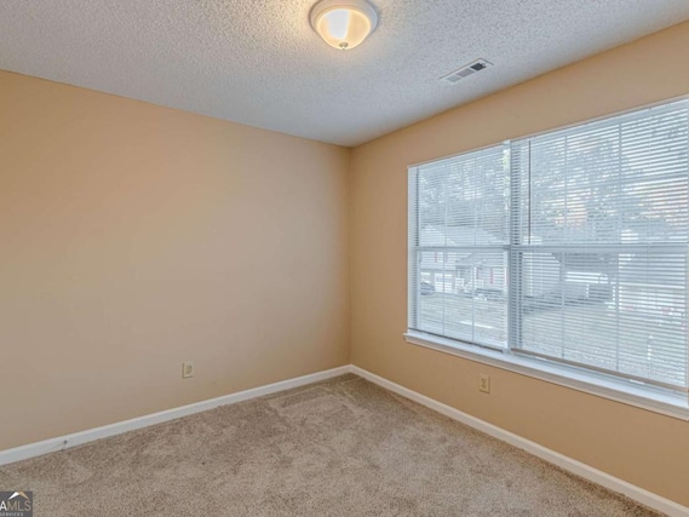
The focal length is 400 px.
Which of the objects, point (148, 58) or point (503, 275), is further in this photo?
point (503, 275)

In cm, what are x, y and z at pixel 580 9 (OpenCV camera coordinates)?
(110, -116, 188)

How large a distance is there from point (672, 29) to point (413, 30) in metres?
1.28

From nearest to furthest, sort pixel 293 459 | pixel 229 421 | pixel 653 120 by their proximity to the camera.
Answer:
pixel 653 120, pixel 293 459, pixel 229 421

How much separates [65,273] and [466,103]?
9.73 ft

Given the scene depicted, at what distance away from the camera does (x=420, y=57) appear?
7.45ft

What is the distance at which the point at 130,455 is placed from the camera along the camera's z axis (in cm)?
251

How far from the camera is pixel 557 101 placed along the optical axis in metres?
2.43

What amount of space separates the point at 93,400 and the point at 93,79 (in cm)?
209

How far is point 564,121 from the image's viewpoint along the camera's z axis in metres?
2.39

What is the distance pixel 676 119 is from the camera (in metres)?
2.02

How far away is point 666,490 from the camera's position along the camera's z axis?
6.63 feet

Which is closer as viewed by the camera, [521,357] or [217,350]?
[521,357]

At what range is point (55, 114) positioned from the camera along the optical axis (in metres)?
2.55

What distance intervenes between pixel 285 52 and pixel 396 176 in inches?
61.9

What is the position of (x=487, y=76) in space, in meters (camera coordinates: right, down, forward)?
(0.89, -1.13, 2.51)

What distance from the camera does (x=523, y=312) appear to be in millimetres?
2654

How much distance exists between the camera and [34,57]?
227 cm

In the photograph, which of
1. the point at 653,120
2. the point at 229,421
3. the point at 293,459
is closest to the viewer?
the point at 653,120

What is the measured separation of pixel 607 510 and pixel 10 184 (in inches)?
149

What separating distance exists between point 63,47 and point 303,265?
2.27m

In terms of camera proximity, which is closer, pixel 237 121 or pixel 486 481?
pixel 486 481

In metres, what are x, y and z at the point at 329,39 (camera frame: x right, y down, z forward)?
(-0.07, -1.06, 1.95)
